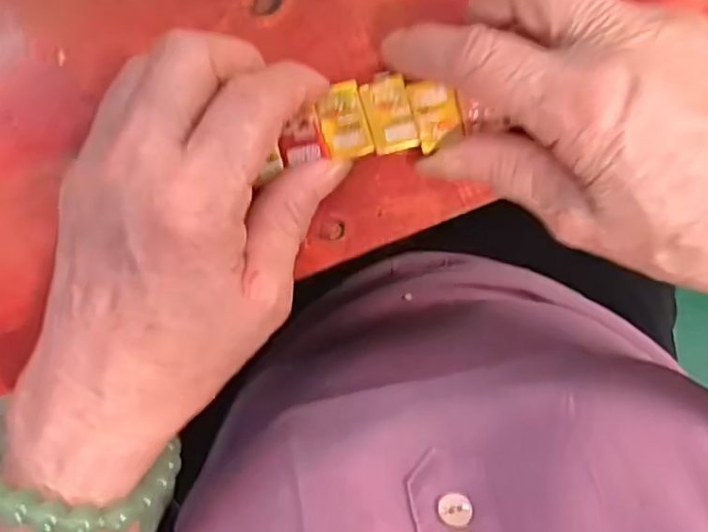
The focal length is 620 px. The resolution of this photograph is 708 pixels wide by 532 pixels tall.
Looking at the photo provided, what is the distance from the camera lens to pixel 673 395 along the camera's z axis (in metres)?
0.25

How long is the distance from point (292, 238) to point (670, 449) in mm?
152

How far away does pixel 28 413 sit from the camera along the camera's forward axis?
0.20 meters

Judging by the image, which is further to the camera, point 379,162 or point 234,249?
point 379,162

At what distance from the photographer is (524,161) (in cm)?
20.4

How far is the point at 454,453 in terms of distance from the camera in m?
0.25

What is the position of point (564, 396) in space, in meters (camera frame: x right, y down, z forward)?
(0.082, 0.051, 0.245)

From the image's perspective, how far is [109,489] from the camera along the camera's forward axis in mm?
194

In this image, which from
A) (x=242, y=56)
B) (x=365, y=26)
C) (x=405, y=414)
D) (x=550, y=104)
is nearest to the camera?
(x=550, y=104)

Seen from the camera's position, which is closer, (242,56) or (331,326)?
(242,56)

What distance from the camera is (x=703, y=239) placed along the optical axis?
6.73 inches

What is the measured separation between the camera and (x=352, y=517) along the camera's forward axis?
0.22 meters

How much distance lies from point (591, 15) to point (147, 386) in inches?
6.58

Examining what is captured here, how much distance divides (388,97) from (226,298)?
0.09m

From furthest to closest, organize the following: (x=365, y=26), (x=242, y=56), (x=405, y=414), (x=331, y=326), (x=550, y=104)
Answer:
(x=331, y=326), (x=405, y=414), (x=365, y=26), (x=242, y=56), (x=550, y=104)

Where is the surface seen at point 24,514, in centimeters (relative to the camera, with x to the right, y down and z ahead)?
(-9.6, 7.2, 18.9)

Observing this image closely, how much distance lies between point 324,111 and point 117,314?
0.10 meters

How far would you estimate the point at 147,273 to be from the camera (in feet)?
0.56

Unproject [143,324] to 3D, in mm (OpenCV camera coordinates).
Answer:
(-59, 16, 176)

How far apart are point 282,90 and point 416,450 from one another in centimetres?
14.9

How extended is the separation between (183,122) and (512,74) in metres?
0.10

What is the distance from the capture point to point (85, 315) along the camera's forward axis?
0.18m

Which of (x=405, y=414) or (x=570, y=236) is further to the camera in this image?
(x=405, y=414)
